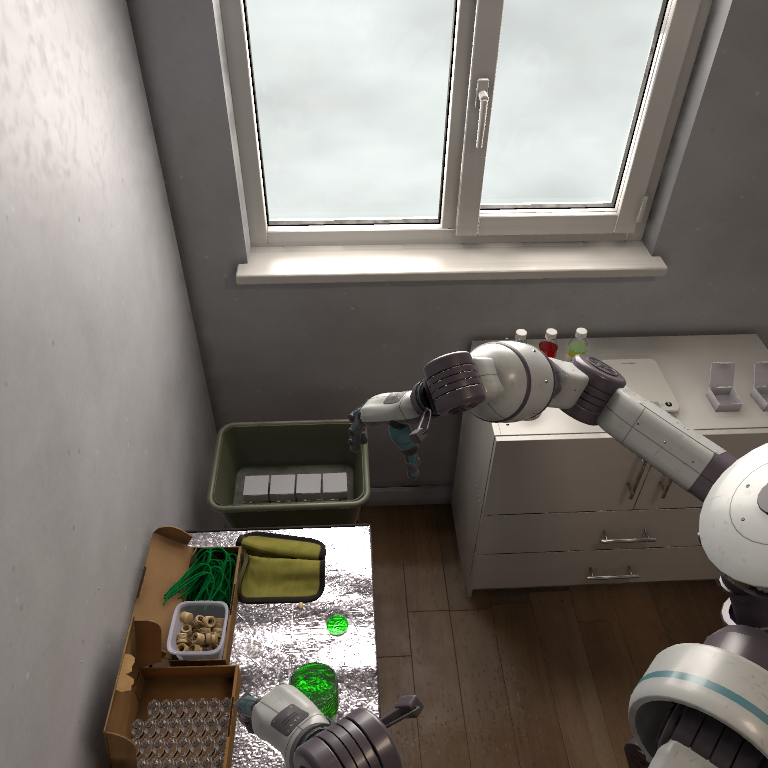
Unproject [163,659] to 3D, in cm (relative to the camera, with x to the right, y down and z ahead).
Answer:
(-45.3, 56.6, 144.1)

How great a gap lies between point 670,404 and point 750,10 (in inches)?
37.84

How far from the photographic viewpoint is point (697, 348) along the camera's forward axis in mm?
2140

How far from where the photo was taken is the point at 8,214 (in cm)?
93.9

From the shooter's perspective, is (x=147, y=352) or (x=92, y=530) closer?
(x=92, y=530)

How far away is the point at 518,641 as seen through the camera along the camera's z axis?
2.278 meters

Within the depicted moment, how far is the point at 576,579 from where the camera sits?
2.321 metres

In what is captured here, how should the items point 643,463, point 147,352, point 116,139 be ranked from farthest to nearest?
1. point 643,463
2. point 147,352
3. point 116,139

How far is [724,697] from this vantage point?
2.854ft

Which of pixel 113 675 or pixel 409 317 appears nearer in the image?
pixel 113 675

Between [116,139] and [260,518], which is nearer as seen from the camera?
[116,139]

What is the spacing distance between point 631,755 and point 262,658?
86.8 cm

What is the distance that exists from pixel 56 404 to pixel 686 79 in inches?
64.31

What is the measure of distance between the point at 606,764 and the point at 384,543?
979 mm

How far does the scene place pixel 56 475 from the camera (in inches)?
42.14

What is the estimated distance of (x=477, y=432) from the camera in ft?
6.889

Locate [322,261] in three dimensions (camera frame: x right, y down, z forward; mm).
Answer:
(-171, -341, 1954)

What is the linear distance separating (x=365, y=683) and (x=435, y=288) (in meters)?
1.092

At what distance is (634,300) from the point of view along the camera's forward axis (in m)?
2.101

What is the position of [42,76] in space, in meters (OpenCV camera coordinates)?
(-0.516, -0.464, 1.059)

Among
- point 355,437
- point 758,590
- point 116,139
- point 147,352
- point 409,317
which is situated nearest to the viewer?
point 758,590

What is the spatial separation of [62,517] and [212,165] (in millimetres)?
999

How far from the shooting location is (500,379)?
1.139 m
